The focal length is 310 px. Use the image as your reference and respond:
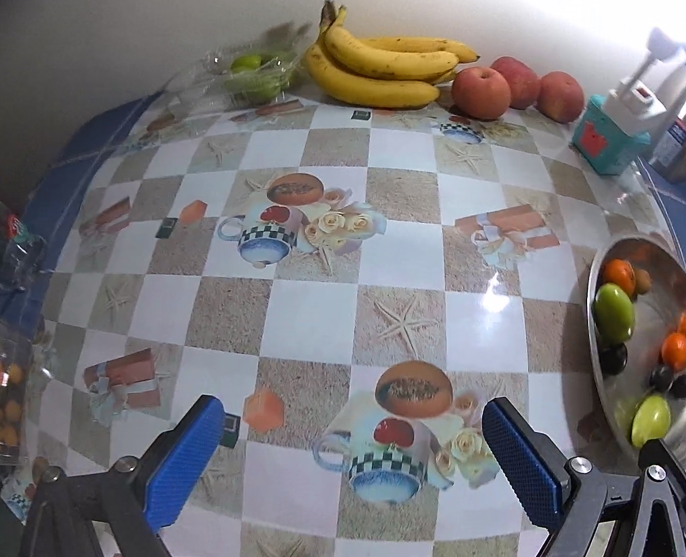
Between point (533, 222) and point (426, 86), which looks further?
point (426, 86)

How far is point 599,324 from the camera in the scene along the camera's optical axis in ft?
0.588

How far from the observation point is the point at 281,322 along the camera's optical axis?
0.744ft

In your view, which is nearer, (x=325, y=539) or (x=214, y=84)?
(x=325, y=539)

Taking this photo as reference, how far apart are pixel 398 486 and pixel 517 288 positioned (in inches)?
6.97

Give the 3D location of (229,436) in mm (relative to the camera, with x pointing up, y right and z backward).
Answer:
(-109, -81, -189)

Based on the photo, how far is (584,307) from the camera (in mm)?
215

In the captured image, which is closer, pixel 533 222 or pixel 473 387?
pixel 473 387

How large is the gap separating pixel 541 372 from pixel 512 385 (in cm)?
2.8

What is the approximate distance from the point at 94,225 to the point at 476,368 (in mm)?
434

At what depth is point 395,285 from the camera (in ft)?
0.770

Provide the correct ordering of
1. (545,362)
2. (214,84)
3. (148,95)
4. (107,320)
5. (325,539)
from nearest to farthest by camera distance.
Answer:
(325,539)
(545,362)
(107,320)
(214,84)
(148,95)

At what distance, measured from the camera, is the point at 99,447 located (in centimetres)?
18.2

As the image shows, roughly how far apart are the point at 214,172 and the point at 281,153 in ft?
0.247

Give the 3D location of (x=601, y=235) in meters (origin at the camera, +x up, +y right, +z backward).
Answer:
(0.053, 0.270, -0.244)

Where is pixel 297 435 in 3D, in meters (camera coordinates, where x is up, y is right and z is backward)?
(-0.104, -0.031, -0.188)

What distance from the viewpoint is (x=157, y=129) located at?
0.368 meters

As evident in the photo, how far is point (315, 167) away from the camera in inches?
11.56

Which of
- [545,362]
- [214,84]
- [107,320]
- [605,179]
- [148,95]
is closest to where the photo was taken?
[545,362]

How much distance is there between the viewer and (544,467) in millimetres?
60

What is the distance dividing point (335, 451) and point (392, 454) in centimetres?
3.8

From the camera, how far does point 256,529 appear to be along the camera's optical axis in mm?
157

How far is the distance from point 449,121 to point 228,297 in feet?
1.004
